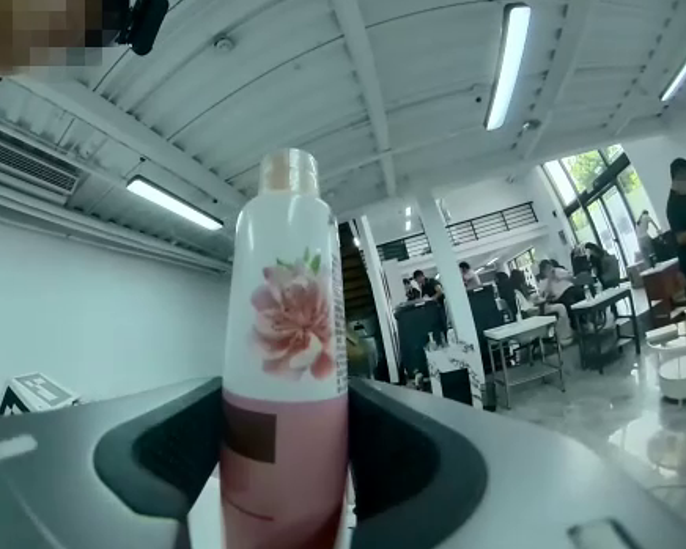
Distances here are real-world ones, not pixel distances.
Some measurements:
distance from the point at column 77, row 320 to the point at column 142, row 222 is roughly 1.46m
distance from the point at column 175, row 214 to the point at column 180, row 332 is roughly 1.78m
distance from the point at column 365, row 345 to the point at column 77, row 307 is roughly 3.52m
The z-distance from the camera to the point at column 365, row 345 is 3.13m.
